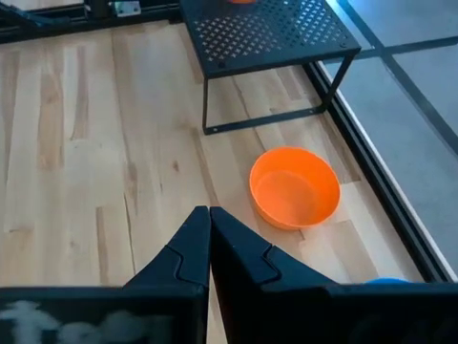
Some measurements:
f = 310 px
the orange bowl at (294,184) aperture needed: 0.114 m
